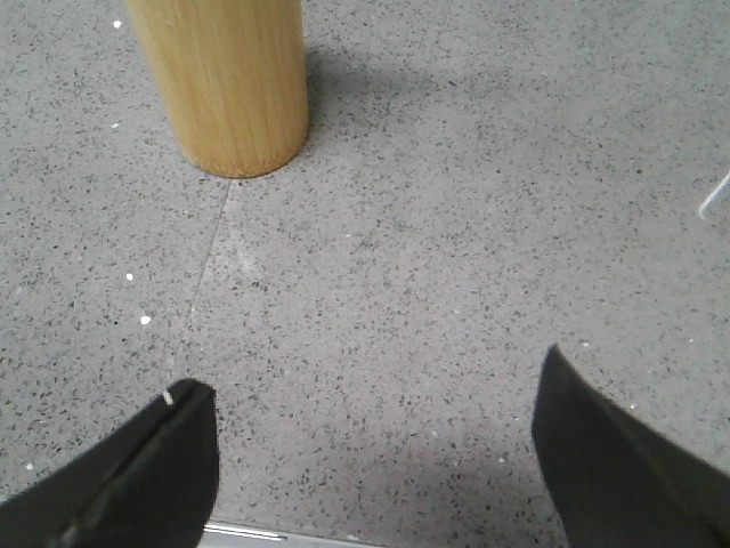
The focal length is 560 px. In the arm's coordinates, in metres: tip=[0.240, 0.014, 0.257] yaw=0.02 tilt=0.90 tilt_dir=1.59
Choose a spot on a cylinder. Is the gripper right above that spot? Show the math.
Cylinder: at (224, 57)
Going straight down, the gripper lands at: (375, 512)
Error right in the picture: about -0.063 m
Error up in the picture: about 0.177 m
Picture right, in the arm's axes = (cos(yaw), sin(yaw)) = (cos(0.02), sin(0.02)) = (1.000, 0.020)
Picture up, in the arm's axes = (-sin(yaw), cos(yaw)) = (-0.020, 1.000)
Move = error right * picture right + error up * picture up = -0.063 * (1.000, 0.020) + 0.177 * (-0.020, 1.000) = (-0.067, 0.176) m
New position = tip + move = (0.240, 0.014) + (-0.067, 0.176) = (0.173, 0.190) m
Distance to move = sqrt((-0.067)^2 + 0.176^2) = 0.188 m
Lined up (within 0.02 m)? 0.188 >= 0.02, so no
